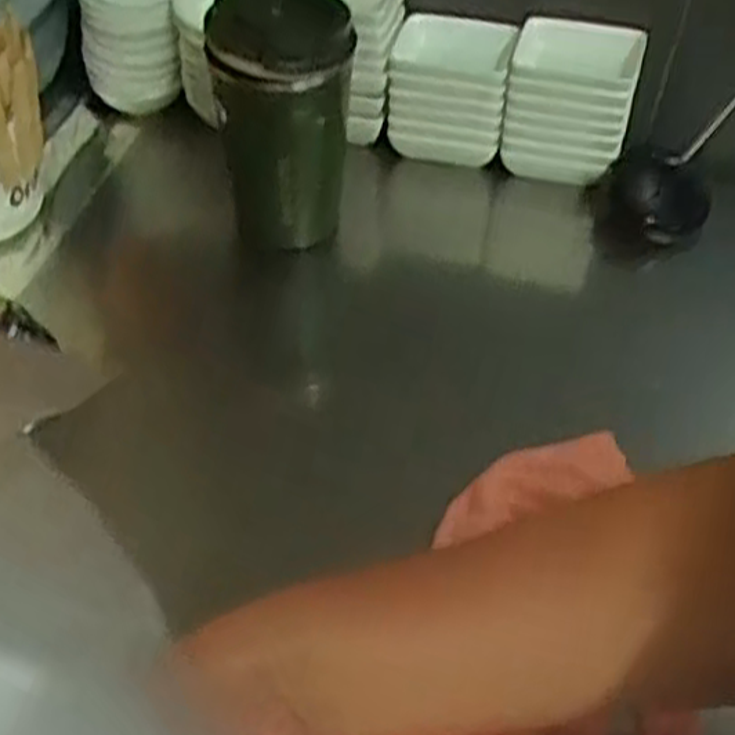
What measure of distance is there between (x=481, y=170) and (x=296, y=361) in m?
0.193

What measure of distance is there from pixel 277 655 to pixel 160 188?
53.2 cm

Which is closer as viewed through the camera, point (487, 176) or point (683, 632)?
point (683, 632)

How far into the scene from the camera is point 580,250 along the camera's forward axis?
2.372 feet

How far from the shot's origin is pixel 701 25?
688mm

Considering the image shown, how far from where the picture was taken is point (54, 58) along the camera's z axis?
74.7 centimetres

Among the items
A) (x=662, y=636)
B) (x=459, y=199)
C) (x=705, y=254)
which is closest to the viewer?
(x=662, y=636)

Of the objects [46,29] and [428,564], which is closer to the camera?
[428,564]

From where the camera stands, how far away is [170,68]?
0.738 metres

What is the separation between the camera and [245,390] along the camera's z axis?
31.79 inches

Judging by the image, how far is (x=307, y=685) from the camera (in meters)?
0.311

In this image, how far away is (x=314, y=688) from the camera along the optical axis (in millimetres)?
313

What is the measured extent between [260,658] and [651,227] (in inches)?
18.18

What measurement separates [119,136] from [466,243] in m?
0.271

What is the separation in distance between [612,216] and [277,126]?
0.240 m

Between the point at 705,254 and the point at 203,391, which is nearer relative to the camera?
the point at 705,254

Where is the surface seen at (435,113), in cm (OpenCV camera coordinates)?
(4.6, -17.0, 70.8)

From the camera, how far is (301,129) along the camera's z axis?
60.9 centimetres

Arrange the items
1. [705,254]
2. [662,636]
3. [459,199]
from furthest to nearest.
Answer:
1. [459,199]
2. [705,254]
3. [662,636]

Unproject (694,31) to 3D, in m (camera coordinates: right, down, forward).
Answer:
(0.214, -0.217, 0.698)

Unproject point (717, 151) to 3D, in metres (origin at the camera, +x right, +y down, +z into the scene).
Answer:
(0.223, -0.135, 0.669)

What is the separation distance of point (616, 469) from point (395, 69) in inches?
12.59

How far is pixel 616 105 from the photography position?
2.199ft
